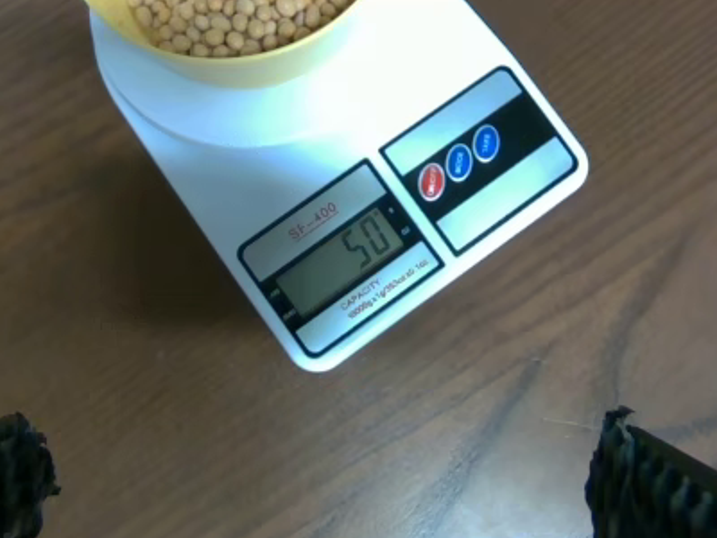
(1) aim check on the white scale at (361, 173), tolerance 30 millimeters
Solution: Yes
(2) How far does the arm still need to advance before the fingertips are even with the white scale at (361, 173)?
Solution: 16.2 centimeters
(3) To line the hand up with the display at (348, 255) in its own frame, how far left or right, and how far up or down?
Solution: Right: 1.0 centimeters; down: 3.4 centimeters
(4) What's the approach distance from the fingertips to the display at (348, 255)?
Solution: 14.4 centimeters
